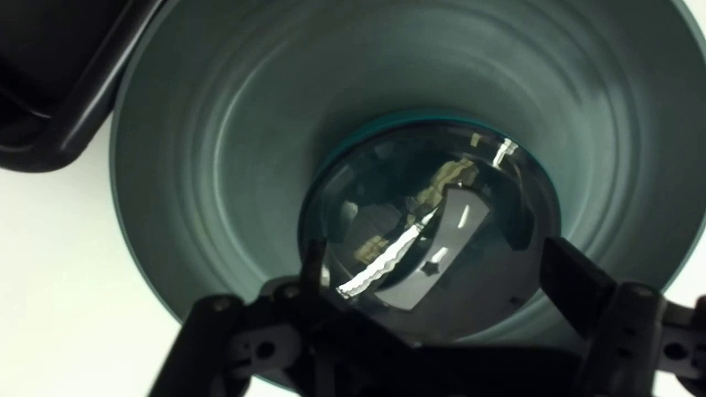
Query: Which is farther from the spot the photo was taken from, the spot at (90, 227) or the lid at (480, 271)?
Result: spot at (90, 227)
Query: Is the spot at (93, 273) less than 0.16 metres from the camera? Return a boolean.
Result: False
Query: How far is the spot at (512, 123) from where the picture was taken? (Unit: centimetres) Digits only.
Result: 18.2
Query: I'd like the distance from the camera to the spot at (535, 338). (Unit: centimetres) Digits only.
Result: 23.2
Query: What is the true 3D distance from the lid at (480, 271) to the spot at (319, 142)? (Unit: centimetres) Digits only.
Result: 9.3
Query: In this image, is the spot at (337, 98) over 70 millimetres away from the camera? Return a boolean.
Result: True
